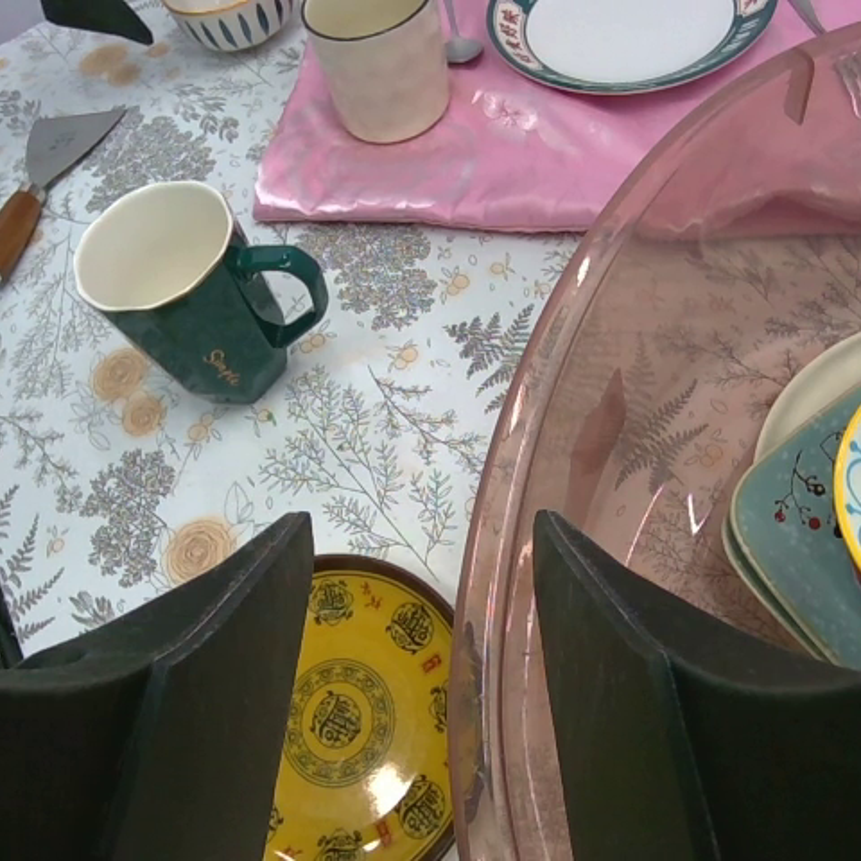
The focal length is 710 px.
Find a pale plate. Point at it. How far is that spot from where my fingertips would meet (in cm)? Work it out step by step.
Where the fingertips would meet: pixel (421, 529), depth ≈ 14.9 cm
Pale plate: pixel (580, 45), depth ≈ 50.4 cm
Ahead = object depth - fingertip depth = 50.4 - 14.9 = 35.5 cm
Right of the fingertips ≈ 11.2 cm
Down from the fingertips ≈ -30.2 cm
Straight-line distance = sqrt(ahead^2 + right^2 + down^2) = sqrt(35.5^2 + 11.2^2 + (-30.2)^2) = 47.9 cm
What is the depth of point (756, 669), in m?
0.068
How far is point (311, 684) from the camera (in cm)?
33.2
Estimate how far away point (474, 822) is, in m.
0.165
